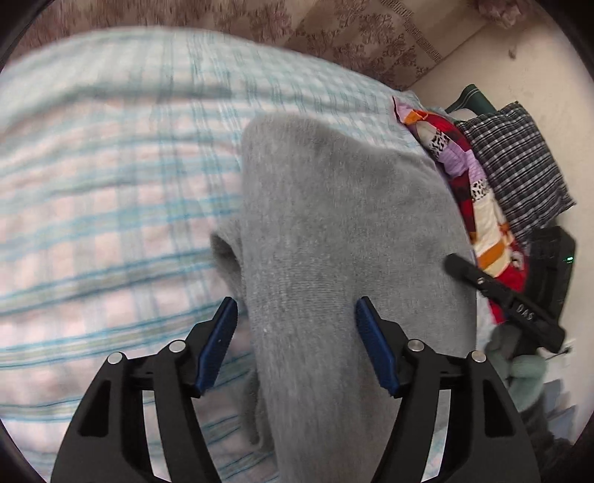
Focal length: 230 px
From the camera's point of view, is the surface at 200,359 more than 5cm away?
[A] Yes
[B] No
=> [A] Yes
need distance the surface at 336,142 to the surface at 166,412
[A] 32.7cm
[B] 47.3cm
[C] 22.7cm
[D] 15.7cm
=> [D] 15.7cm
How far from the camera would you say the surface at 166,412 is?
[A] 4.2cm
[B] 8.0cm
=> [A] 4.2cm
Depth to the surface at 340,190, please.
[A] 13.1cm
[B] 8.2cm
=> [A] 13.1cm
